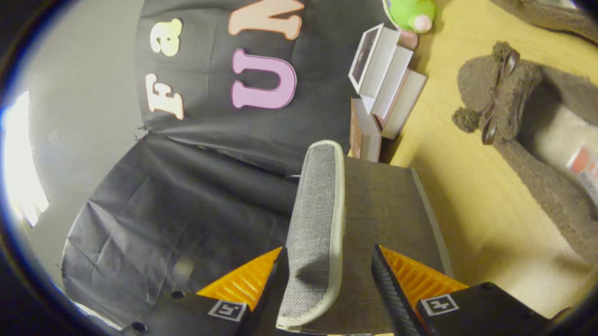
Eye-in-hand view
Seen from the camera, which is farther off, point x=152, y=235 or the wooden table at x=484, y=203? Answer in JSON.
Answer: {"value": "point x=152, y=235"}
Depth check: which is nearer the camera, point x=398, y=14 or the storage box at x=385, y=216? Answer in JSON.
Answer: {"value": "storage box at x=385, y=216"}
Need the farther of point x=274, y=8 and point x=196, y=32 from the camera. Answer in JSON.
Answer: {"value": "point x=196, y=32"}
What's the camera's distance to point x=198, y=129, in cm? Answer in JSON.
Answer: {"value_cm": 108.7}
please estimate depth for point x=195, y=79
Use cm. Answer in JSON.
Answer: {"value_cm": 88.6}
